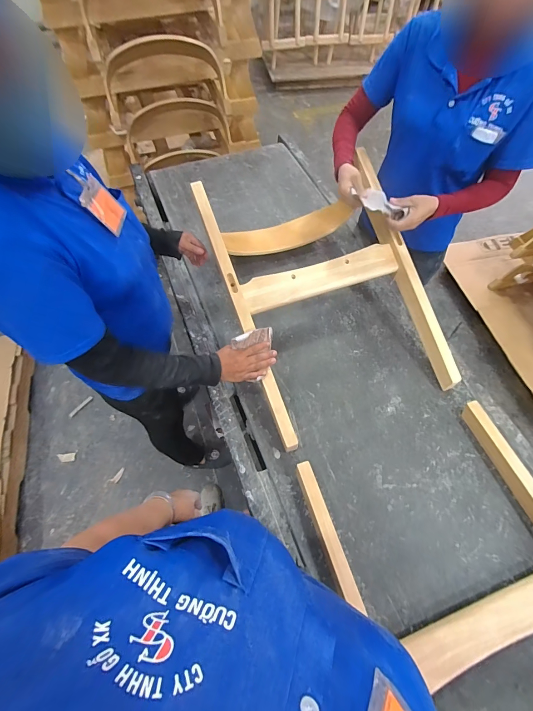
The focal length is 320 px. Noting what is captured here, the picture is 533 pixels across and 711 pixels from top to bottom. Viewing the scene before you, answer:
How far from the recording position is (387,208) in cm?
80.1

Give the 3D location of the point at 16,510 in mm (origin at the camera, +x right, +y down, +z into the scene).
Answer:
(-1021, 633, 1311)

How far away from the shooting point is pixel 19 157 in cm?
46.1

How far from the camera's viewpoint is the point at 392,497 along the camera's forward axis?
757 mm

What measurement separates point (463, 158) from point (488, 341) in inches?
47.89

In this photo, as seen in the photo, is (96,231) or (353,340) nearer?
(96,231)

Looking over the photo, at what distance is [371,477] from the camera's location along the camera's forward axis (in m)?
0.779

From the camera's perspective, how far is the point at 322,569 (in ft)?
2.247

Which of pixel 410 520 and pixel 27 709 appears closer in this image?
pixel 27 709

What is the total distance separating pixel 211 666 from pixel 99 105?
80.20 inches

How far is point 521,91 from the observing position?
2.250ft

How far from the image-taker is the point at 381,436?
82.8cm

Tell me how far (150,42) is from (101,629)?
71.18 inches

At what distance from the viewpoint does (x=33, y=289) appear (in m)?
0.527

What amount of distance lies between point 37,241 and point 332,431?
72.5 cm

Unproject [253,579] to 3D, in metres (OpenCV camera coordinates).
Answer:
(-0.010, 0.175, 0.252)

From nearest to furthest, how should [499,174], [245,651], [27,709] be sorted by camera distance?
1. [27,709]
2. [245,651]
3. [499,174]

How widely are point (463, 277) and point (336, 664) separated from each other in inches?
80.33

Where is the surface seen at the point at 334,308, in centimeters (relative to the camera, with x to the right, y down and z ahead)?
(21.4, -14.8, 101.2)

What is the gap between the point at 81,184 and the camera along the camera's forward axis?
1.855 feet

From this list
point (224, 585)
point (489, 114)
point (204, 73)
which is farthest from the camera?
point (204, 73)

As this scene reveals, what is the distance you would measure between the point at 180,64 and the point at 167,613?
188.6 cm
